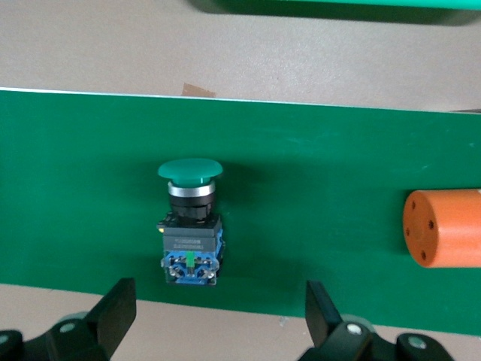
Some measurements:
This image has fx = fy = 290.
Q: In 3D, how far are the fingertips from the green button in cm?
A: Around 4.3 cm.
